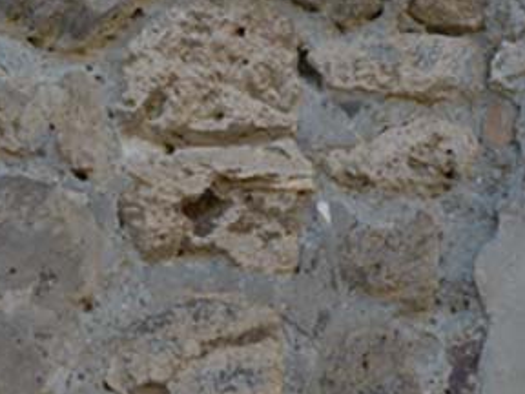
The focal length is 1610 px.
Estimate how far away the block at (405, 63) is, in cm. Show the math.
Edges: (306, 58), (482, 72)
Actual span ≈ 26.2 cm
Span in pixels = √((482 - 306)² + (72 - 58)²) = 177 px
Depth = focal length × actual span / span in pixels = 1610 × 26.2 / 177 = 238.3 cm
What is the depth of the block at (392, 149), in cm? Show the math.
Edges: (326, 154), (475, 157)
Actual span ≈ 22.0 cm
Span in pixels = √((475 - 326)² + (157 - 154)²) = 149 px
Depth = focal length × actual span / span in pixels = 1610 × 22.0 / 149 = 237.7 cm
